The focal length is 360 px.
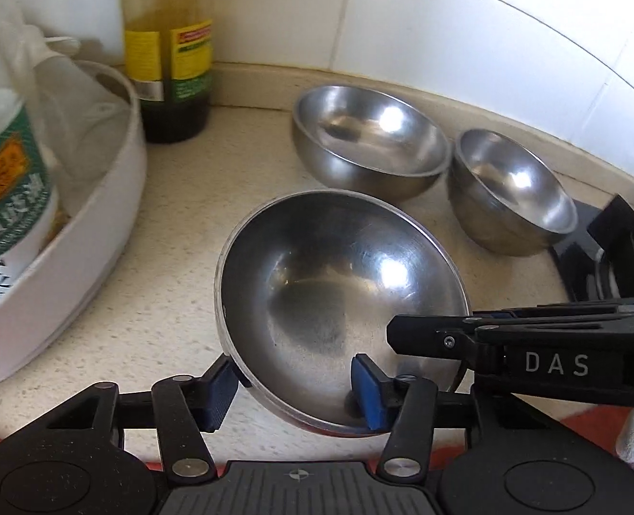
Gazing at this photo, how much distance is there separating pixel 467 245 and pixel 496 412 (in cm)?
19.9

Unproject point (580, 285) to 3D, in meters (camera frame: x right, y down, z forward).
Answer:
(0.238, 0.021, 0.259)

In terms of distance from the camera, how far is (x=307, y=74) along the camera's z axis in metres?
0.298

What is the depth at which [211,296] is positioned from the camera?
195mm

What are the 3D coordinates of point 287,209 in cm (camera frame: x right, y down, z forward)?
(-1.4, -2.3, 16.6)

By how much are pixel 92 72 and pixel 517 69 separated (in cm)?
40.2

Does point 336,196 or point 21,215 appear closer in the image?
point 21,215

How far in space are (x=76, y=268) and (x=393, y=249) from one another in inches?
6.28

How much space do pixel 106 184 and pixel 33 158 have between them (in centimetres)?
4.8

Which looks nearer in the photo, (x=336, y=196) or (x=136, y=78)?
(x=336, y=196)

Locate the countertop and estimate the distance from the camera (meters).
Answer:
[184,223], 0.221 meters

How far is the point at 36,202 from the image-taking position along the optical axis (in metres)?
0.111

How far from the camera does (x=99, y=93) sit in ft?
0.621

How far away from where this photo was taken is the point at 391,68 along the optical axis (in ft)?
1.005

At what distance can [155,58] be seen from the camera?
0.202 metres

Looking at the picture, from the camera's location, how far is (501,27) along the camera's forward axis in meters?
0.260

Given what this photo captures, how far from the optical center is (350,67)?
30.6cm

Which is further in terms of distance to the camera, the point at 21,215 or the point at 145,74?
the point at 145,74
